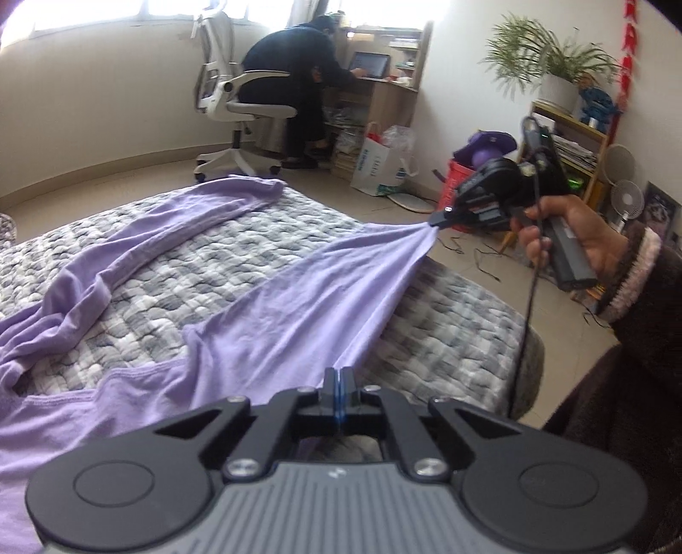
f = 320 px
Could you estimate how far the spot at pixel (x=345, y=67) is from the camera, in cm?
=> 193
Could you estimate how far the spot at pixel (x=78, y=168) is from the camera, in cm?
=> 134
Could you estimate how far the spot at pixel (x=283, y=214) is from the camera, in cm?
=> 37
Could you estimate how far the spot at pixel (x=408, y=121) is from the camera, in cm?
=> 171
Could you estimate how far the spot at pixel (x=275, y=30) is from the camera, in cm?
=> 166
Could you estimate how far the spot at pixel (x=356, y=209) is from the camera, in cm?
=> 146
